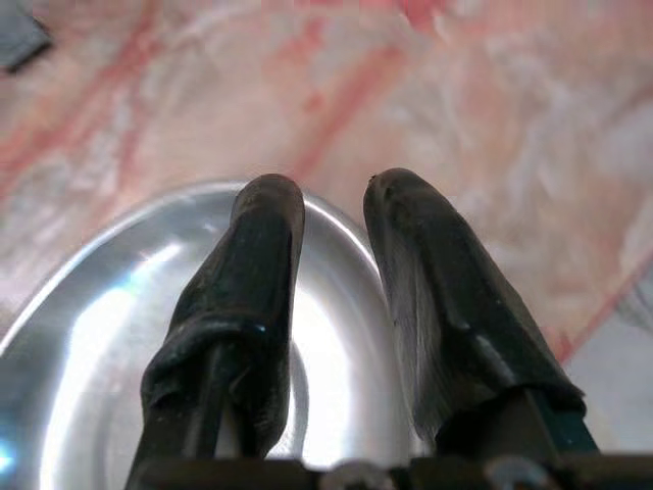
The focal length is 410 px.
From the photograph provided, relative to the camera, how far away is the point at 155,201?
183 millimetres

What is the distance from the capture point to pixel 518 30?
9.36 inches

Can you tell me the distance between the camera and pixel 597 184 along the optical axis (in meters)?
0.177

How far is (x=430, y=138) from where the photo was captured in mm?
214

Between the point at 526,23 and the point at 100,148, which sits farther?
the point at 100,148

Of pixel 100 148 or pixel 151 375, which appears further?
pixel 100 148

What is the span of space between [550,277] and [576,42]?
137 millimetres

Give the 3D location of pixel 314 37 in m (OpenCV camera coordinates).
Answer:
(-0.008, -0.145, 0.298)

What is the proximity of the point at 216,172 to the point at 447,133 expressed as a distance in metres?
0.137

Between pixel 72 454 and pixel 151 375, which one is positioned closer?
pixel 151 375

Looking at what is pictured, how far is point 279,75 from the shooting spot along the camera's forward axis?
0.943 feet

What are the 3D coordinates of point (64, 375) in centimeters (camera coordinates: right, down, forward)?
(-11.7, 6.1, 18.4)

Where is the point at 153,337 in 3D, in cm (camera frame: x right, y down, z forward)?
(-8.0, 4.6, 19.1)

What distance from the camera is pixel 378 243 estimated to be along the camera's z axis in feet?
0.301

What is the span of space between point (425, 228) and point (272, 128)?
0.207 meters

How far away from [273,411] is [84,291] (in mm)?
159

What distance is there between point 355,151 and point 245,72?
0.430ft

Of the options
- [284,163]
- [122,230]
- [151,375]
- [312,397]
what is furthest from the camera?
[284,163]

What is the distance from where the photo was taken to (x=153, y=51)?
35.9 cm

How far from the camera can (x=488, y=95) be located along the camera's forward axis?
8.56 inches

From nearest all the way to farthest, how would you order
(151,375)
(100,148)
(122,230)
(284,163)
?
1. (151,375)
2. (122,230)
3. (284,163)
4. (100,148)

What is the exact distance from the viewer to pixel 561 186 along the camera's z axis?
7.13 inches

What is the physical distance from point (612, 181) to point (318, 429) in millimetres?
159
